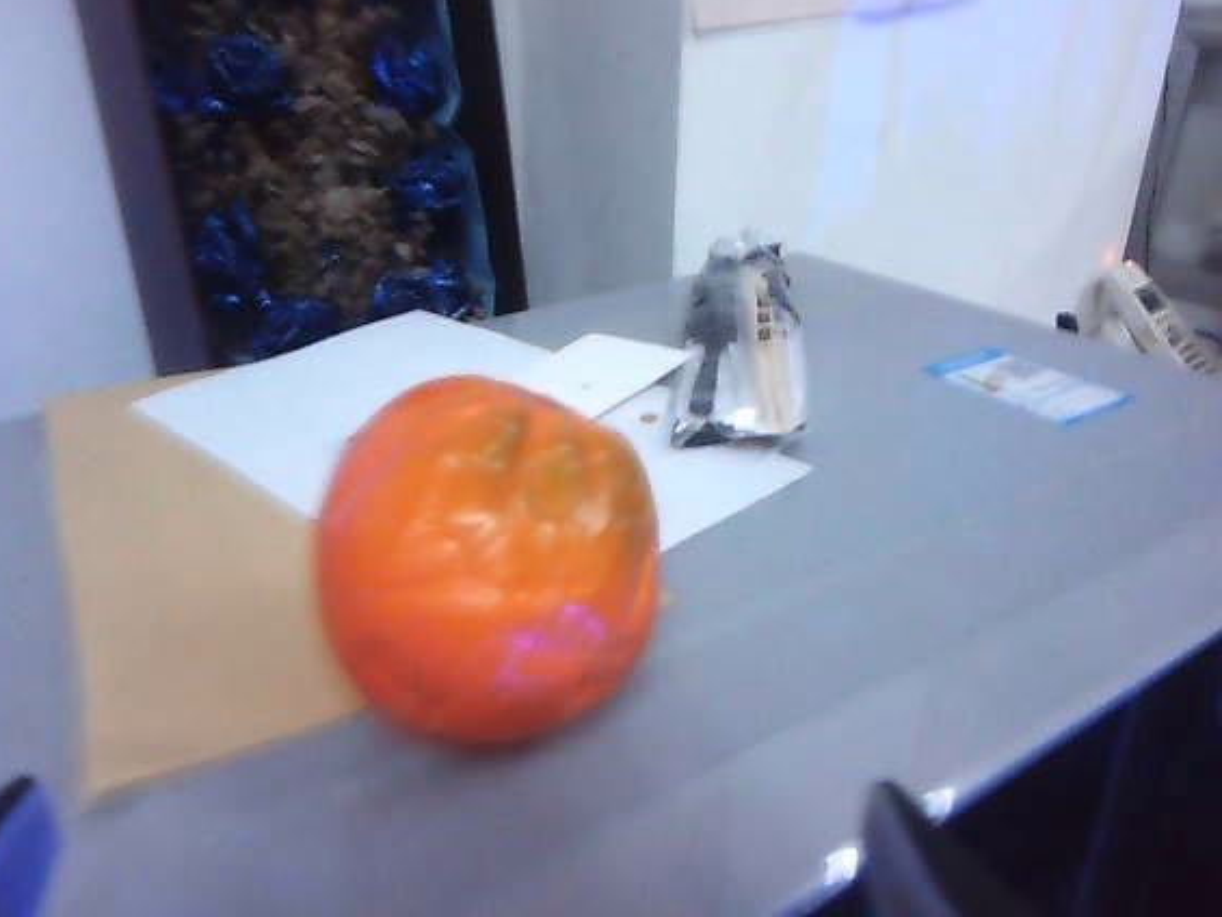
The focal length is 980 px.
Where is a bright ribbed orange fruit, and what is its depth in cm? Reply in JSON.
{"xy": [489, 537], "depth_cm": 18.2}
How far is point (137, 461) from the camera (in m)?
0.34
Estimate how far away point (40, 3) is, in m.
0.57
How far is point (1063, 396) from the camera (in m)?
0.38
